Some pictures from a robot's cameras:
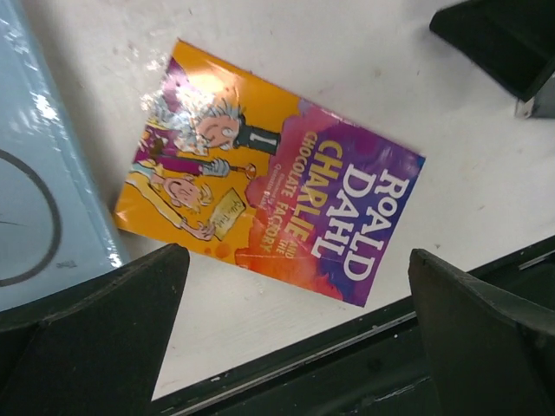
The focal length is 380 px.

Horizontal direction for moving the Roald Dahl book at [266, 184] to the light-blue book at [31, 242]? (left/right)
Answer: Left
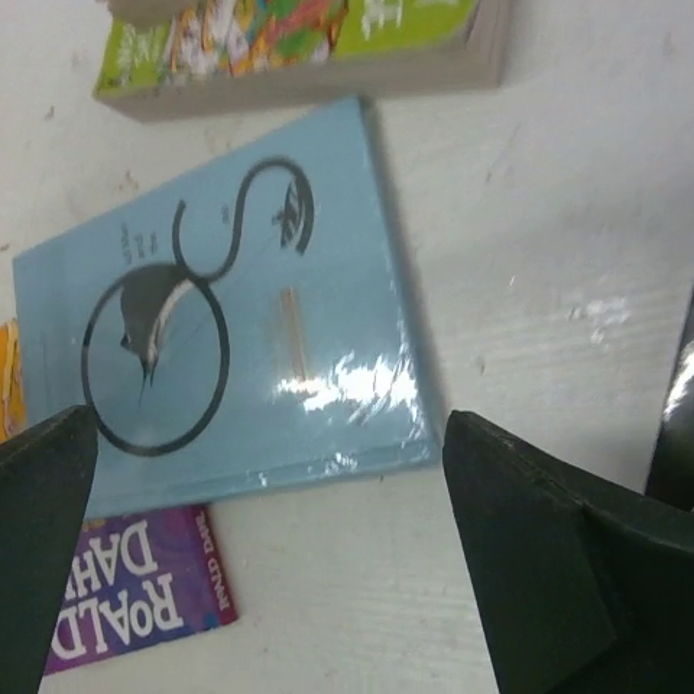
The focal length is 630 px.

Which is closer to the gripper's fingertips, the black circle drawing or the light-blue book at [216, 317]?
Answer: The light-blue book
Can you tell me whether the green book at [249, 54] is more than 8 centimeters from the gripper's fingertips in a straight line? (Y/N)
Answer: Y
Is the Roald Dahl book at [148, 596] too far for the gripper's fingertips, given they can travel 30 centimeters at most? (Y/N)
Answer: N
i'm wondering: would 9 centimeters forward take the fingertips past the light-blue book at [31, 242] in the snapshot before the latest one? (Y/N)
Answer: Y
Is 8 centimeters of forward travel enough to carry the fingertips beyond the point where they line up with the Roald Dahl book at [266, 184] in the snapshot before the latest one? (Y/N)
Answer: N
